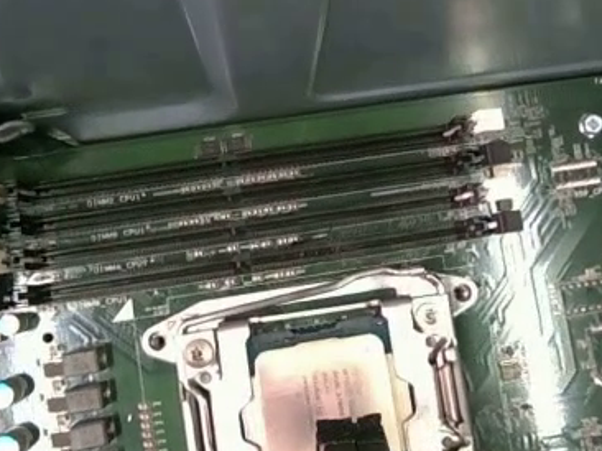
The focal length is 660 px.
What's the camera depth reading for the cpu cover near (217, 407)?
0.193 metres.

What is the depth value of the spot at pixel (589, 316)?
0.205 metres.

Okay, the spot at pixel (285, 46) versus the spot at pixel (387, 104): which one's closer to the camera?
The spot at pixel (285, 46).

